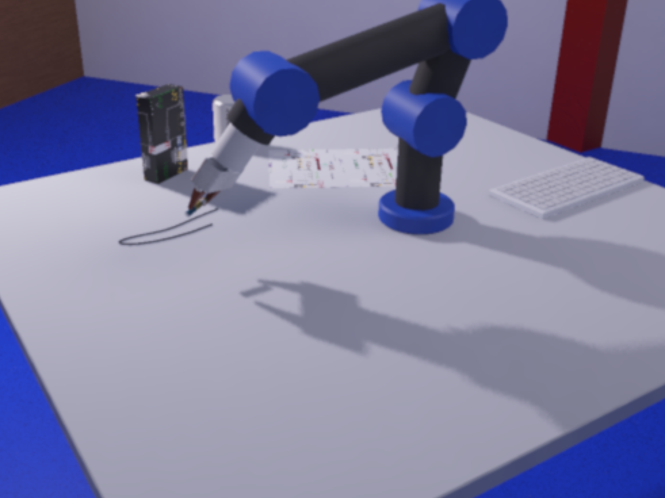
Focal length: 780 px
Prompt: Work out how far point (472, 41) is from the box seen at (163, 133). (Unit: m) A rough figure will do. Format: JSON
Response: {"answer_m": 0.6}

Prompt: what depth is the box seen at (163, 133) at
(Unit: m) A rough figure will do. Format: JSON
Response: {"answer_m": 1.5}

Prompt: quick q: point (325, 127) under 3 meters from the cam? Format: JSON
Response: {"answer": true}

Prompt: does point (25, 218) sit closer to the lens than point (72, 437) does
Format: JSON
Response: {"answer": false}

Prompt: the depth at point (167, 122) (m)? A rough figure will do. Format: JSON
Response: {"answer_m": 1.5}

